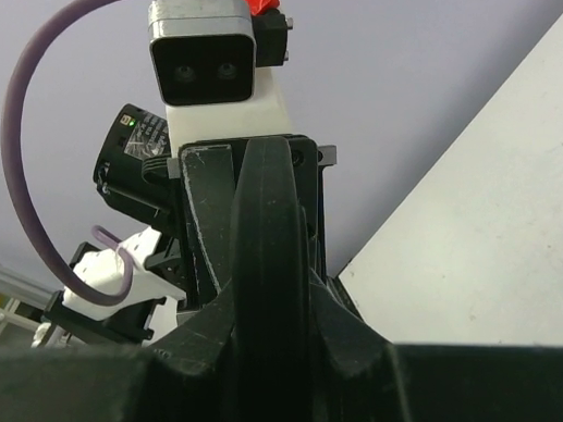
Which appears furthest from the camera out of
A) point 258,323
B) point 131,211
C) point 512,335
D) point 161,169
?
point 512,335

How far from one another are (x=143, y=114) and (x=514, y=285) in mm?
486

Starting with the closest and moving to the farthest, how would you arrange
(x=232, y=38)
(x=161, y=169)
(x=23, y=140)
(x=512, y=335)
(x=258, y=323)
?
(x=258, y=323) → (x=232, y=38) → (x=161, y=169) → (x=512, y=335) → (x=23, y=140)

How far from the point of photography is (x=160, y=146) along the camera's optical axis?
271 mm

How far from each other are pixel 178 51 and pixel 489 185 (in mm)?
594

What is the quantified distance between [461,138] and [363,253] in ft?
0.896

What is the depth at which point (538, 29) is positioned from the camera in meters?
0.764

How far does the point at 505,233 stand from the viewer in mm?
582

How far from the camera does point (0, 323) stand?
2.586m

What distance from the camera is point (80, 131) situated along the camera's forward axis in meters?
0.667

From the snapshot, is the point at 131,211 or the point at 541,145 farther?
the point at 541,145

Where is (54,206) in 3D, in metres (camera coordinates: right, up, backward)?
(-0.374, 0.008, -0.707)

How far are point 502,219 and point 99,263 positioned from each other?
1.723 ft

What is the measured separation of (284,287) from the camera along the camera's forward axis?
0.075 metres

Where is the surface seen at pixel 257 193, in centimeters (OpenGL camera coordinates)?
(-0.5, 0.3, -8.4)

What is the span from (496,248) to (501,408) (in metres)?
0.620

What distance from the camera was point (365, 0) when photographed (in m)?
0.685

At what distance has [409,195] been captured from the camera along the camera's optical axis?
79.5cm

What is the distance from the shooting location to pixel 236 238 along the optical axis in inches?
3.08

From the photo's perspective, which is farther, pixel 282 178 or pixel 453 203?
pixel 453 203

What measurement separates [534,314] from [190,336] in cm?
52.6

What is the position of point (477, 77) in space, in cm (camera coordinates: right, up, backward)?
(35.7, 24.3, -77.9)

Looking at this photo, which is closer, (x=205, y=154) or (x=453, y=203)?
(x=205, y=154)
